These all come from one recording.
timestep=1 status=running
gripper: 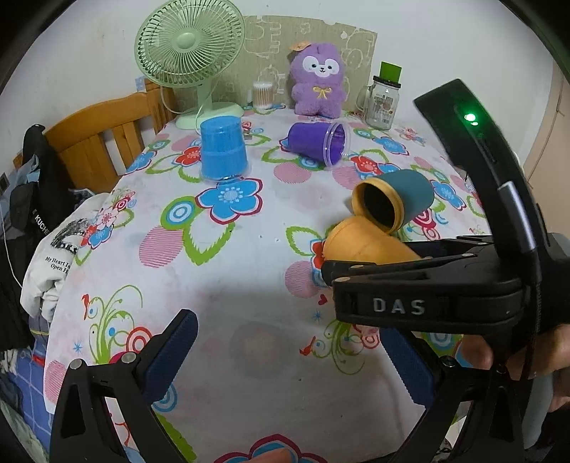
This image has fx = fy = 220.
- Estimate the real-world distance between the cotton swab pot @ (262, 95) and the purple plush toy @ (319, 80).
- About 155 millimeters
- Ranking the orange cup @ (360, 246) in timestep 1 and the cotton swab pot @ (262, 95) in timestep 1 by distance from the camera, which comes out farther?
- The cotton swab pot
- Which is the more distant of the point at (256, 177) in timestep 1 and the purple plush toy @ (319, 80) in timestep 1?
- The purple plush toy @ (319, 80) in timestep 1
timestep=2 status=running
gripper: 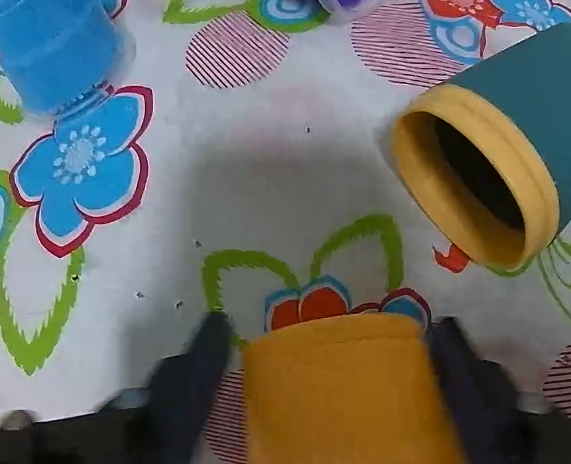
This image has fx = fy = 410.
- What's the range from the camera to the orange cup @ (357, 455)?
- About 85 millimeters
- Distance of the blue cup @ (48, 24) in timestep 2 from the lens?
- About 145 millimeters
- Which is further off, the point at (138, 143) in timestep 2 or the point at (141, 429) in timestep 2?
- The point at (138, 143) in timestep 2
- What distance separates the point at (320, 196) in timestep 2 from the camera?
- About 161 millimeters
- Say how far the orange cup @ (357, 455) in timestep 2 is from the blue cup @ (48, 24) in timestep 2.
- About 201 millimeters
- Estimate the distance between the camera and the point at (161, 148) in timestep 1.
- About 356 millimeters
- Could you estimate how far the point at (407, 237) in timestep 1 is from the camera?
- About 239 millimeters
